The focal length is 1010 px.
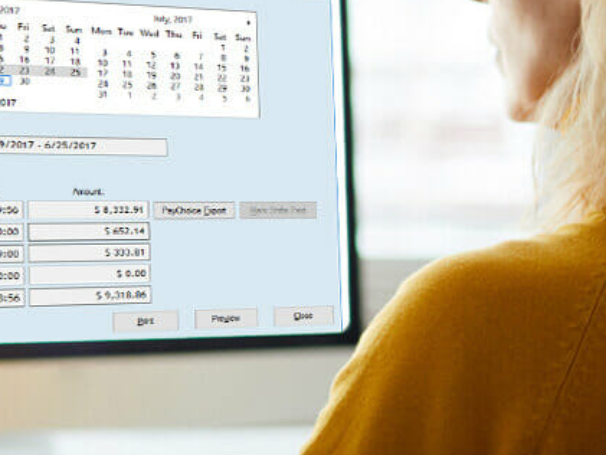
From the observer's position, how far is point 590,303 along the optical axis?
1.94ft

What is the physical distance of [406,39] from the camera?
141 inches

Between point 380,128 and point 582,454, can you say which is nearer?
point 582,454

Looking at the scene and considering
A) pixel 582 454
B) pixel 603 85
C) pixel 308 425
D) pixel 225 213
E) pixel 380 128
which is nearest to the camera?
pixel 582 454

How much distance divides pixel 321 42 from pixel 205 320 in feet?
0.95

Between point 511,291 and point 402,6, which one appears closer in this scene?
point 511,291

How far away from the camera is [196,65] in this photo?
92cm

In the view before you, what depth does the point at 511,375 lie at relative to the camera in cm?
58

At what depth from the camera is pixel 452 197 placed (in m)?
3.64

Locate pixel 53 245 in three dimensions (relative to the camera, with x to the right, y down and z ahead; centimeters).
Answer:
(-22, 2, 87)

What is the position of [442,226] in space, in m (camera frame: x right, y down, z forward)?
(0.49, 0.00, 3.63)

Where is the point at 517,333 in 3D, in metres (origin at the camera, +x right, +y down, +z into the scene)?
(0.12, 0.06, 0.58)

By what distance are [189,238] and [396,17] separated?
2796 millimetres

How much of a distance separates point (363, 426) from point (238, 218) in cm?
38

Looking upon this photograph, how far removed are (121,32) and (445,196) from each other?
2.81 m

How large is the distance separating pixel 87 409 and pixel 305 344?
0.21 metres

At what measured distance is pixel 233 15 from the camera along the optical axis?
0.94 meters

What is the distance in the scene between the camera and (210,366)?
93 centimetres

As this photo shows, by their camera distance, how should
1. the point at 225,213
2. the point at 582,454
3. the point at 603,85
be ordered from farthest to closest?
the point at 225,213 → the point at 603,85 → the point at 582,454

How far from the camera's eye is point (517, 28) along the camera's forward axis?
83 cm

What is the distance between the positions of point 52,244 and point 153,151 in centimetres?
12

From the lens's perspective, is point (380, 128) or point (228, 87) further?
point (380, 128)

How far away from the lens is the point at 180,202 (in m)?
0.91
